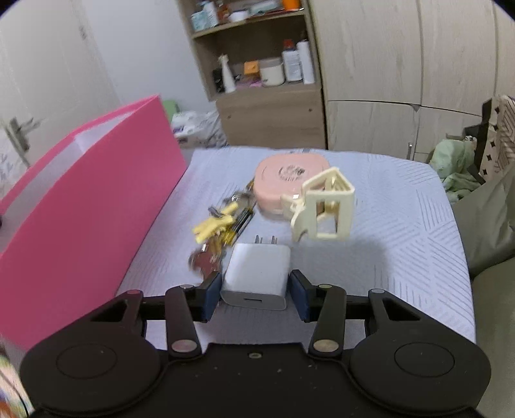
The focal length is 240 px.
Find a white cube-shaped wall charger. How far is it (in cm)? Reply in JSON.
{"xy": [258, 269], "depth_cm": 13.4}
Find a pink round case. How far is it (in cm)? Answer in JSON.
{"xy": [279, 174], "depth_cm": 21.6}
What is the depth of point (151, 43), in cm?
96.2
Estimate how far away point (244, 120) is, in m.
0.949
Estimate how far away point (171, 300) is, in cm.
8.2
